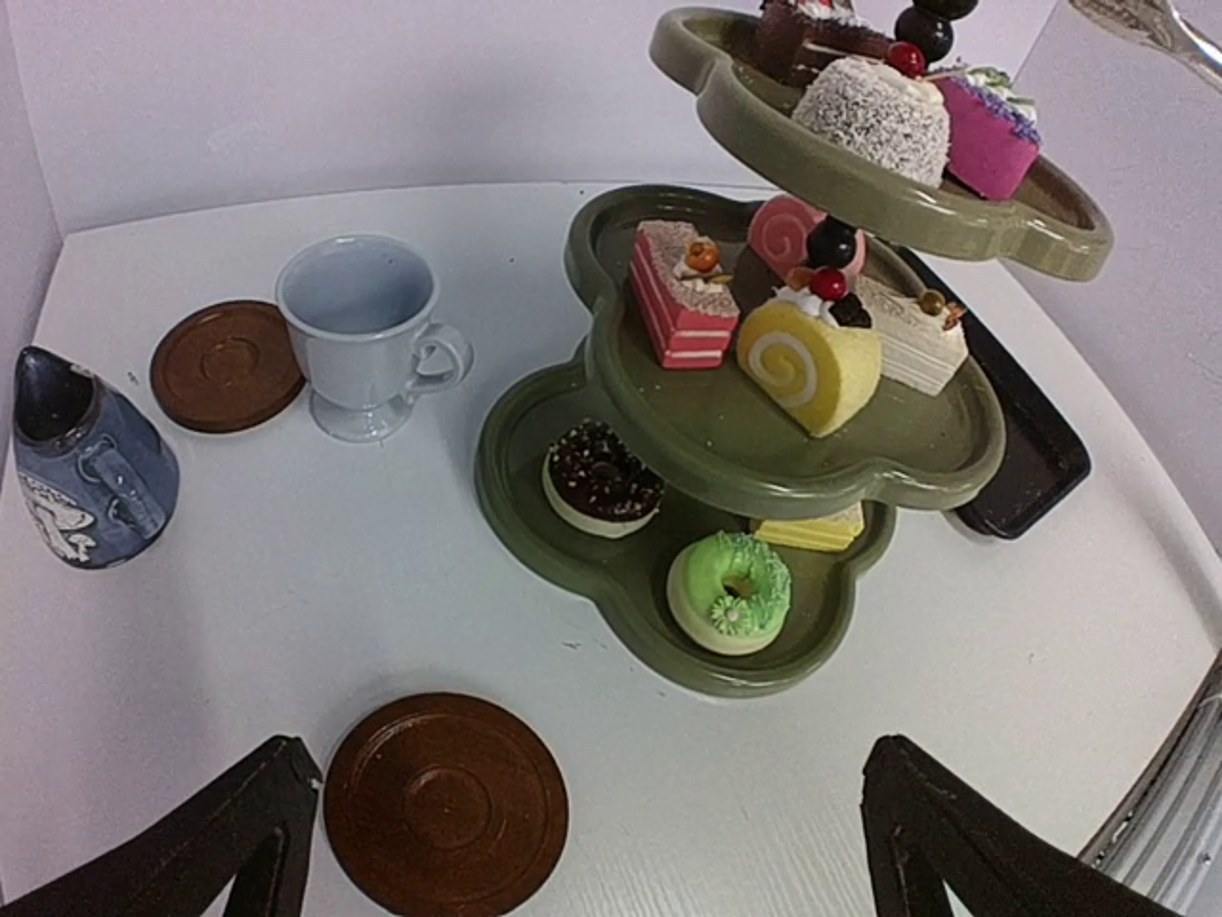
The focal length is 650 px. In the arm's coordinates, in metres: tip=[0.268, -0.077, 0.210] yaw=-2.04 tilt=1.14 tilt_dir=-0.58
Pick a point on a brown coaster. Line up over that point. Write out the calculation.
Brown coaster: pixel (226, 373)
Going straight down, the gripper lands at: (483, 853)
Error right in the image ≈ -0.192 m
Error up in the image ≈ 0.251 m
Image right, in the arm's axes = (cos(yaw), sin(yaw)) = (cos(-2.04), sin(-2.04)) = (-0.452, -0.892)
Image up, in the arm's axes = (-sin(yaw), cos(yaw)) = (0.892, -0.452)
Move = error right · image right + error up · image up = -0.192 · (-0.452, -0.892) + 0.251 · (0.892, -0.452) = (0.311, 0.058) m
Target = tip + move = (0.268, -0.077) + (0.311, 0.058) = (0.579, -0.019) m
Length of the move = √(0.311² + 0.058²) = 0.316 m
Lined up before the move (within 0.02 m)? 0.316 ≥ 0.02, so no
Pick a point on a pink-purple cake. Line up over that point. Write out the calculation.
Pink-purple cake: pixel (995, 138)
Going straight down, the gripper lands at: (483, 853)
Error right in the image ≈ 0.128 m
Error up in the image ≈ 0.180 m
Image right, in the arm's axes = (cos(yaw), sin(yaw)) = (cos(-2.04), sin(-2.04)) = (-0.452, -0.892)
Image up, in the arm's axes = (-sin(yaw), cos(yaw)) = (0.892, -0.452)
Move = error right · image right + error up · image up = 0.128 · (-0.452, -0.892) + 0.180 · (0.892, -0.452) = (0.103, -0.196) m
Target = tip + move = (0.268, -0.077) + (0.103, -0.196) = (0.371, -0.273) m
Length of the move = √(0.103² + (-0.196)²) = 0.221 m
Lined up before the move (within 0.02 m)? 0.221 ≥ 0.02, so no
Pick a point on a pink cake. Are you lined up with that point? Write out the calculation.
Pink cake: pixel (690, 323)
Going straight down, the gripper lands at: (483, 853)
Error right in the image ≈ 0.052 m
Error up in the image ≈ 0.183 m
Image right, in the arm's axes = (cos(yaw), sin(yaw)) = (cos(-2.04), sin(-2.04)) = (-0.452, -0.892)
Image up, in the arm's axes = (-sin(yaw), cos(yaw)) = (0.892, -0.452)
Move = error right · image right + error up · image up = 0.052 · (-0.452, -0.892) + 0.183 · (0.892, -0.452) = (0.140, -0.129) m
Target = tip + move = (0.268, -0.077) + (0.140, -0.129) = (0.408, -0.206) m
Length of the move = √(0.140² + (-0.129)²) = 0.190 m
Lined up (within 0.02 m)? 0.190 ≥ 0.02, so no
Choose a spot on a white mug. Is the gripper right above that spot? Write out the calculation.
White mug: pixel (358, 295)
Going straight down, the gripper lands at: (483, 853)
Error right in the image ≈ -0.106 m
Error up in the image ≈ 0.270 m
Image right, in the arm's axes = (cos(yaw), sin(yaw)) = (cos(-2.04), sin(-2.04)) = (-0.452, -0.892)
Image up, in the arm's axes = (-sin(yaw), cos(yaw)) = (0.892, -0.452)
Move = error right · image right + error up · image up = -0.106 · (-0.452, -0.892) + 0.270 · (0.892, -0.452) = (0.289, -0.027) m
Target = tip + move = (0.268, -0.077) + (0.289, -0.027) = (0.557, -0.104) m
Length of the move = √(0.289² + (-0.027)²) = 0.290 m
Lined up (within 0.02 m)? 0.290 ≥ 0.02, so no
